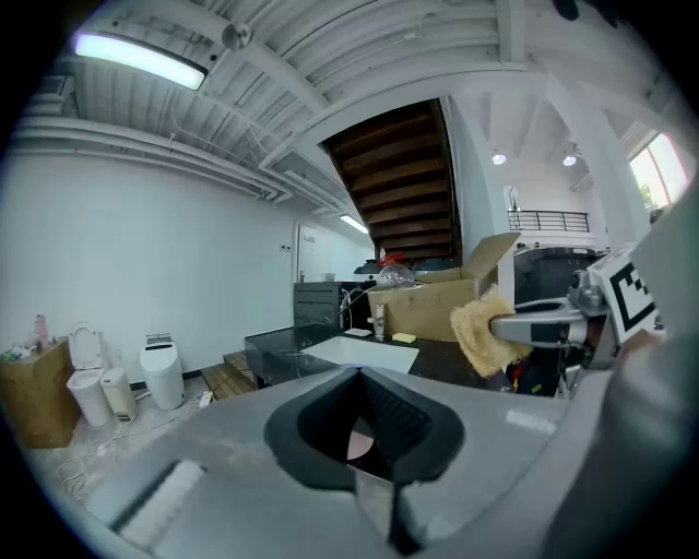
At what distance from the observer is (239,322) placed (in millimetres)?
2058

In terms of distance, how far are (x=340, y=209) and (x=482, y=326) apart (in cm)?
344.1

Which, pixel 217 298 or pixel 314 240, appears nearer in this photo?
pixel 217 298

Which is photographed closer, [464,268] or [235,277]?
[464,268]

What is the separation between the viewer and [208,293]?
5.581 feet

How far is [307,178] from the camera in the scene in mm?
2368

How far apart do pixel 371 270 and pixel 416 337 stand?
47.03 inches

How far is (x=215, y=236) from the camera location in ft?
5.847

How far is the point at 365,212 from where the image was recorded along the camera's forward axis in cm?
235.9

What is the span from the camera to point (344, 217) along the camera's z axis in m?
3.468

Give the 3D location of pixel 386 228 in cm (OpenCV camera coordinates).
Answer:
(51.5, -85.5, 251.9)

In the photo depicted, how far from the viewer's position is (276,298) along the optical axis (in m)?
2.655

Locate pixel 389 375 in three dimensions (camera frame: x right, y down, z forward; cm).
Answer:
(2.1, 5.6, 9.1)

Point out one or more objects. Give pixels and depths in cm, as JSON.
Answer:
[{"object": "sponge", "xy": [478, 334], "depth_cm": 16.0}]

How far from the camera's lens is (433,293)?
689 millimetres

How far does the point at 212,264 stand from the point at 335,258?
108.23 inches

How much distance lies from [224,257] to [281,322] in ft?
4.642

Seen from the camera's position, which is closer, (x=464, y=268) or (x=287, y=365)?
(x=287, y=365)
